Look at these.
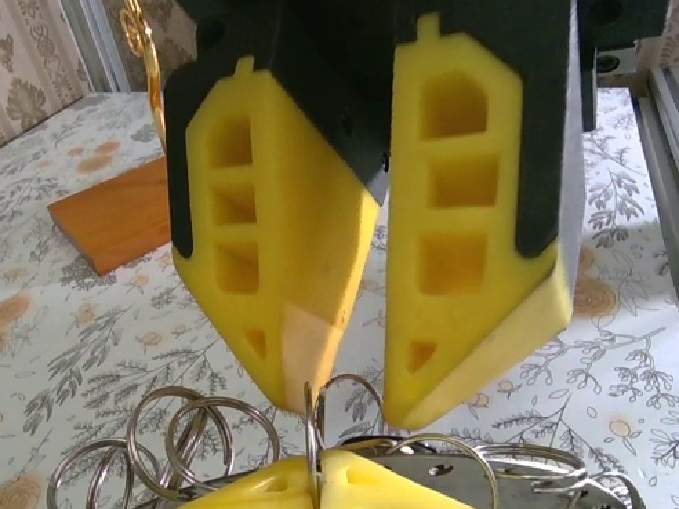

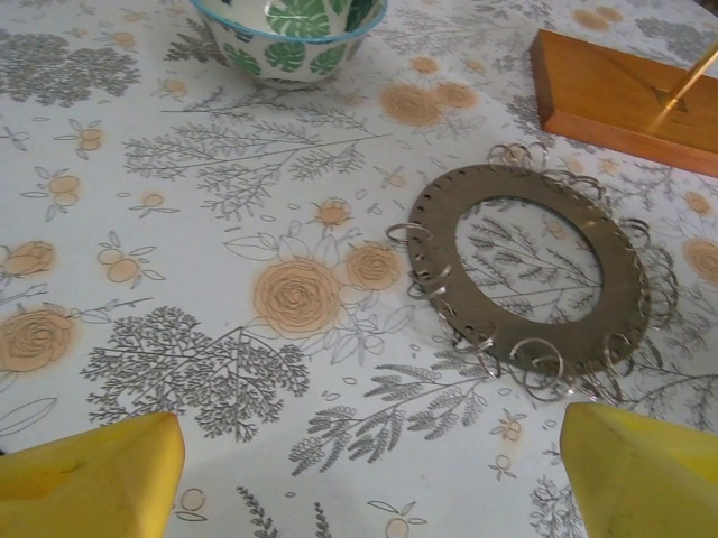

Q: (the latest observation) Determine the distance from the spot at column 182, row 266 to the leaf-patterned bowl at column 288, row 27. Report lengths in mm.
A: Straight line: 201 mm.
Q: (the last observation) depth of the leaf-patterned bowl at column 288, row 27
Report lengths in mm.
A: 305 mm from the camera.
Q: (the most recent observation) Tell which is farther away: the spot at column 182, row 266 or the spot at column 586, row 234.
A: The spot at column 586, row 234.
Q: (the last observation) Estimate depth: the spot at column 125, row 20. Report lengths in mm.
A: 296 mm.
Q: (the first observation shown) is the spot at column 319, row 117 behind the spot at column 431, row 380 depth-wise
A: Yes.
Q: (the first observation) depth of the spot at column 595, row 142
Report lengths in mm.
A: 492 mm or so.
